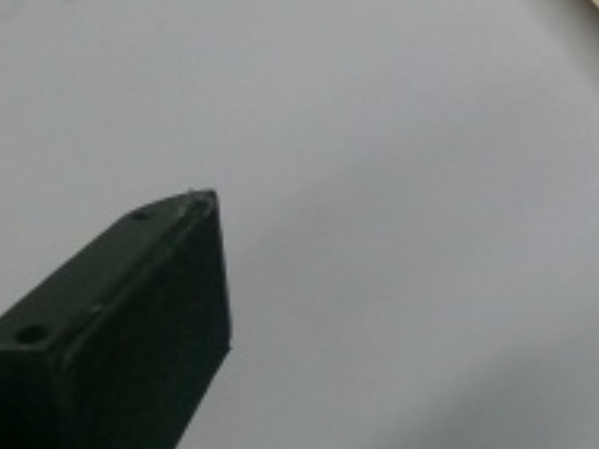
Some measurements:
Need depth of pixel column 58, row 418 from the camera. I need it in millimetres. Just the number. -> 67
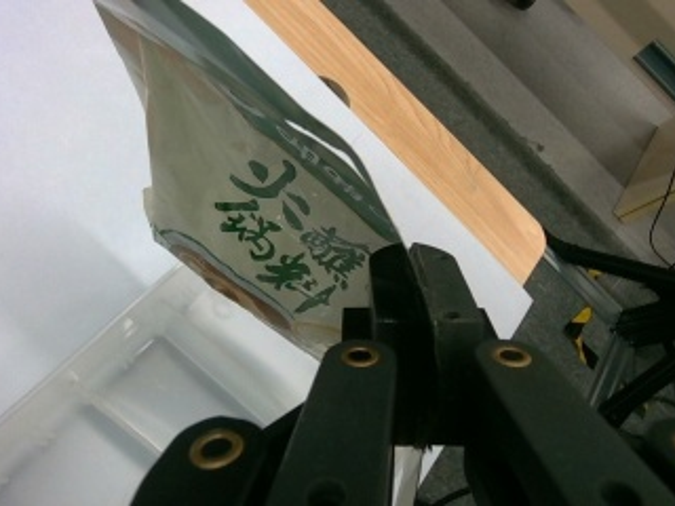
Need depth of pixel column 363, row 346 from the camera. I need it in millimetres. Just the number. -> 74
